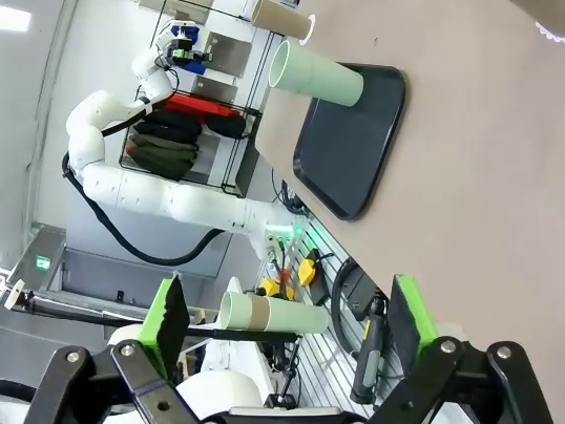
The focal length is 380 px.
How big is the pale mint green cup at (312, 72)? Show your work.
Physical size: about 17.1 cm
Edge pixels: (272, 62), (362, 85)
Apparent size = sqrt((362 - 272)^2 + (85 - 62)^2) = 93 px
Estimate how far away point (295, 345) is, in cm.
94.7
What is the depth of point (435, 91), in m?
0.48
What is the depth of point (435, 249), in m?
0.43
